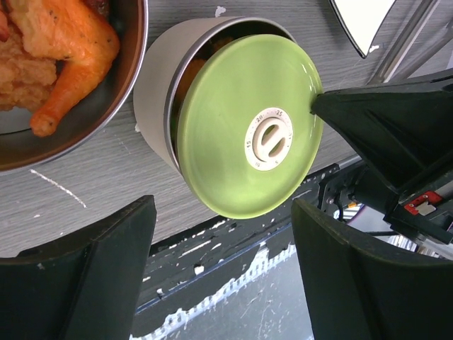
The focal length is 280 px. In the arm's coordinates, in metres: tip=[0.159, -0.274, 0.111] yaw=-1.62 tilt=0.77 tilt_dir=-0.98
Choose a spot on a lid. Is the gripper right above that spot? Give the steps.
Lid: pixel (249, 138)
Going straight down, the gripper lands at: (204, 189)
Offset right in the image ≈ 0.037 m
Offset up in the image ≈ 0.023 m
Image right, in the arm's axes = (cos(yaw), sin(yaw)) = (cos(-1.62), sin(-1.62)) = (-0.049, -0.999)
Image up, in the arm's axes = (-sin(yaw), cos(yaw)) = (0.999, -0.049)
Move = offset right × image right + offset up × image up = 0.037 × (-0.049, -0.999) + 0.023 × (0.999, -0.049) = (0.021, -0.038) m
New position = tip + move = (0.159, -0.274) + (0.021, -0.038) = (0.180, -0.312) m
Distance to move = √(0.021² + (-0.038)²) = 0.043 m
Lined up (within 0.02 m)? 0.043 ≥ 0.02, so no
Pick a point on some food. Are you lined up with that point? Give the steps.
Food: pixel (65, 31)
Going straight down, the gripper lands at: (204, 189)
Offset right in the image ≈ -0.048 m
Offset up in the image ≈ 0.083 m
Image right, in the arm's axes = (cos(yaw), sin(yaw)) = (cos(-1.62), sin(-1.62)) = (-0.049, -0.999)
Image up, in the arm's axes = (-sin(yaw), cos(yaw)) = (0.999, -0.049)
Move = offset right × image right + offset up × image up = -0.048 × (-0.049, -0.999) + 0.083 × (0.999, -0.049) = (0.085, 0.044) m
New position = tip + move = (0.159, -0.274) + (0.085, 0.044) = (0.244, -0.230) m
Distance to move = √(0.085² + 0.044²) = 0.096 m
Lined up (within 0.02 m)? 0.096 ≥ 0.02, so no
